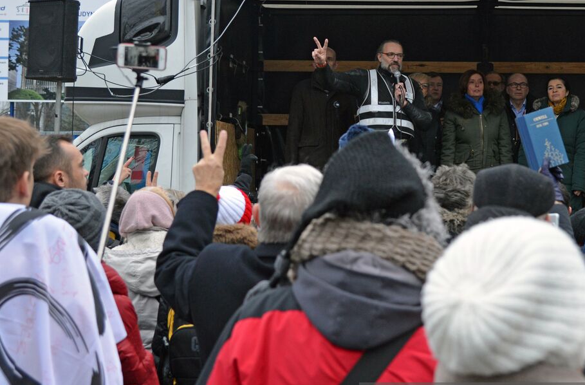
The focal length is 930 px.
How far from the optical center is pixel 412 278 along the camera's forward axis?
2.11m

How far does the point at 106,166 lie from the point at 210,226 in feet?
16.1

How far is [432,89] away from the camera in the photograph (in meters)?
9.39

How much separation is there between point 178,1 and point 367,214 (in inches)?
222

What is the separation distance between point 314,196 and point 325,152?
5.92m

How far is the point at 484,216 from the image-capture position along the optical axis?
2.76 m

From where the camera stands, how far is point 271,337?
2159 millimetres

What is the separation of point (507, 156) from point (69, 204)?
19.5 feet

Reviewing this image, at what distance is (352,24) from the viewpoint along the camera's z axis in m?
9.97

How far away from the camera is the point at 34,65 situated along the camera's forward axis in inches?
312

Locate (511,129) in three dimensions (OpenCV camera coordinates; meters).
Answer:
(2.19, -0.64, 9.23)

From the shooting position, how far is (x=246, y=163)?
7.33 m

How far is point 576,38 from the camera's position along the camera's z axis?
984 centimetres

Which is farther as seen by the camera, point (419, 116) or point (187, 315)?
point (419, 116)

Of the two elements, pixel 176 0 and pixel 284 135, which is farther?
pixel 284 135

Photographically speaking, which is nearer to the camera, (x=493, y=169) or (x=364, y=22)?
(x=493, y=169)

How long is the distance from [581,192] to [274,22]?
140 inches

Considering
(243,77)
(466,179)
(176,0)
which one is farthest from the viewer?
(243,77)

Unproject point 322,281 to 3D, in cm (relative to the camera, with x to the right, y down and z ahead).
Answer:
(7, 20, 212)

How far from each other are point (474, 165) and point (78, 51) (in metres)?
3.75

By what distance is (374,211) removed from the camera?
90.6 inches

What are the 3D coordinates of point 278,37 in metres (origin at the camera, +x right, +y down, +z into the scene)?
(-0.15, -1.62, 9.75)

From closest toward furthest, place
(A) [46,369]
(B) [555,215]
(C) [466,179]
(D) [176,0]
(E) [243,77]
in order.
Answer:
(A) [46,369], (B) [555,215], (C) [466,179], (D) [176,0], (E) [243,77]
